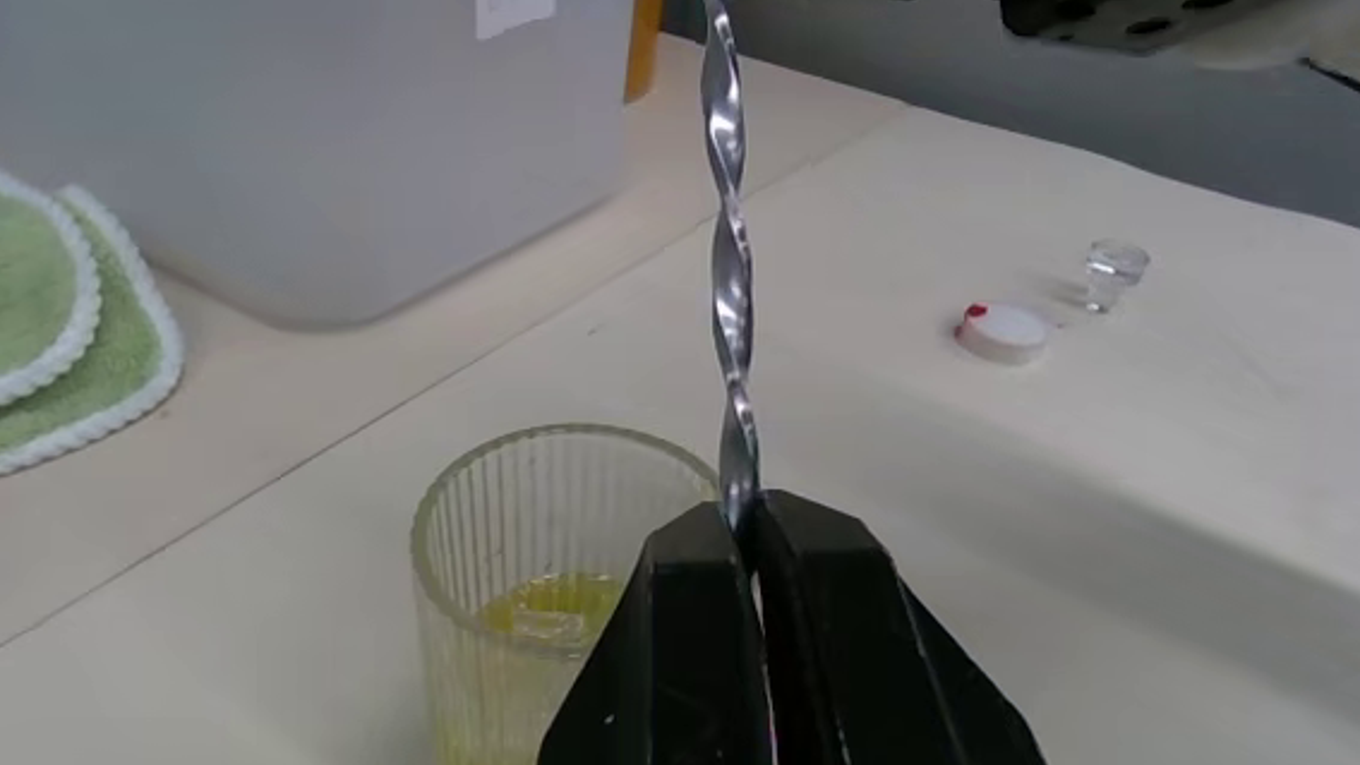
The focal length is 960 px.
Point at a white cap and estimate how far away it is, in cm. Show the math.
Position in the image: (999, 334)
Edges: (955, 333), (1049, 333)
Apparent span = 1049 − 955 = 94 px
Actual span ≈ 4.2 cm
Depth = focal length × actual span ÷ apparent span = 960 × 4.2 ÷ 94 = 42.9 cm
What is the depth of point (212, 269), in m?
0.417
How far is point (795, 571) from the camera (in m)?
0.075
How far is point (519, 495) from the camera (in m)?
0.222
